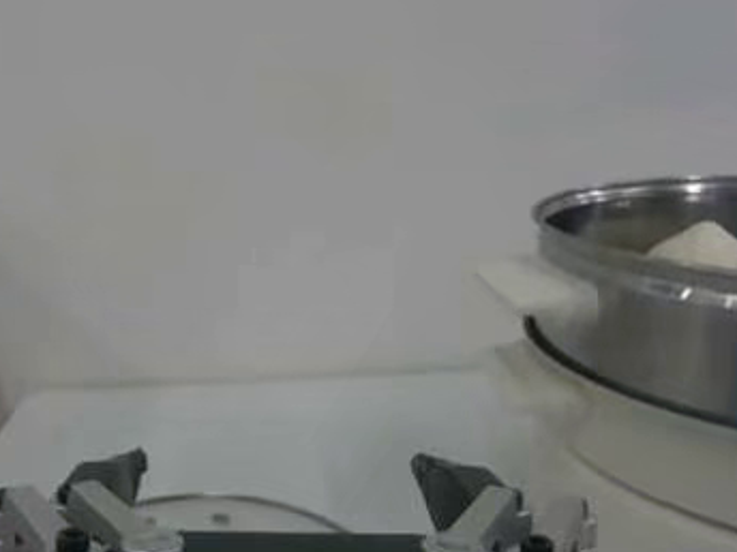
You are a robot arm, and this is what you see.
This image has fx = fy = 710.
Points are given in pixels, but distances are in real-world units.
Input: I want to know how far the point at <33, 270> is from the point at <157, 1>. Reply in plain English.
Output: The real-world distance between the point at <33, 270> and the point at <157, 1> is approximately 292 millimeters.
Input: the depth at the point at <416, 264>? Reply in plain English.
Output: The z-distance from the camera to the point at <416, 264> is 728 millimeters.
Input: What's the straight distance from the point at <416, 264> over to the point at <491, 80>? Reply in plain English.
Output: The distance of the point at <416, 264> from the point at <491, 80> is about 188 millimeters.
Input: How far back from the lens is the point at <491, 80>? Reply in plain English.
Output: In camera coordinates, the point at <491, 80> has a depth of 695 millimeters.
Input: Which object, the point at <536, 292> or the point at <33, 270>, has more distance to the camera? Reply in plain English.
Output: Between the point at <536, 292> and the point at <33, 270>, the more distant from the lens is the point at <33, 270>.
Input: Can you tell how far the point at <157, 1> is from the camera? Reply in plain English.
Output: The image puts the point at <157, 1> at a depth of 634 millimeters.
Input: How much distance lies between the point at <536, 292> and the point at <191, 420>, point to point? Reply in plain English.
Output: The direct distance between the point at <536, 292> and the point at <191, 420> works out to 371 millimeters.
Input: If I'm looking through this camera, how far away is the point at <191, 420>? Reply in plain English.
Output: Seen from the camera, the point at <191, 420> lies at a depth of 647 millimeters.
